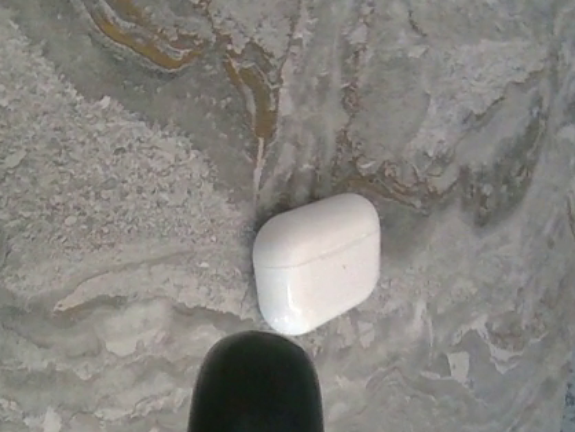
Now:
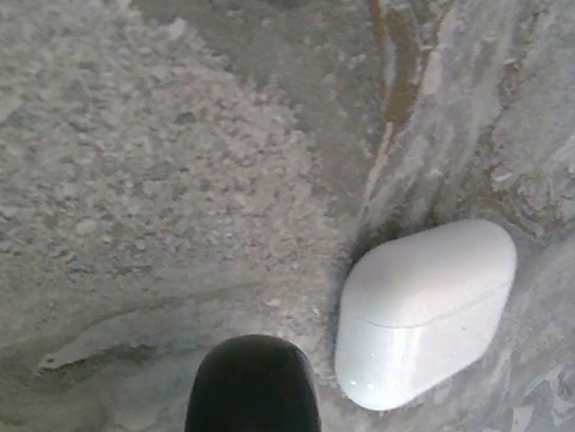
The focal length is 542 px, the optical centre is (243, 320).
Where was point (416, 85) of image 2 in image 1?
[274, 111]
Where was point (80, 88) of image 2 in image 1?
[56, 142]
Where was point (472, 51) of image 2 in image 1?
[312, 83]
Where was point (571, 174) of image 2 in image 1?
[431, 156]
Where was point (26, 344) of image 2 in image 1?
[45, 294]
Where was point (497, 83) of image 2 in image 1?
[339, 100]
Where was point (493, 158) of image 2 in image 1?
[353, 152]
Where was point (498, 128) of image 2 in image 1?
[351, 131]
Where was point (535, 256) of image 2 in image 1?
[421, 222]
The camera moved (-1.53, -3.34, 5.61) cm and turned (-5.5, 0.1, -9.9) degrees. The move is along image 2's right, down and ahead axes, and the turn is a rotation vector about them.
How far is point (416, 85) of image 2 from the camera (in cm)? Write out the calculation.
In image 1: (274, 111)
Lens distortion: small
Without the rotation = (274, 111) rotated by (5.5, -0.1, 9.9) degrees = (316, 58)
Disparity in x = 316 - 416 = -100 px
Pixels from centre = 316 - 243 = 73 px
Depth = (focal length * move right - pixels from centre * move ahead) / disparity = (542 * (-1.53) - 73 * 5.61) / (-100) = (-829.26 - 409.53) / (-100) = -1238.79 / (-100) = 12.4 cm
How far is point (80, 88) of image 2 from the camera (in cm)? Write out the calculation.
In image 1: (56, 142)
Lens distortion: small
Without the rotation = (56, 142) rotated by (5.5, -0.1, 9.9) degrees = (87, 51)
Disparity in y = 51 - 88 = -37 px
Pixels from centre = 51 - 320 = -269 px
Depth = (focal length * move down - pixels from centre * move ahead) / disparity = (542 * (-3.34) - (-269) * 5.61) / (-37) = (-1810.28 - (-1509.09)) / (-37) = -301.19 / (-37) = 8.1 cm
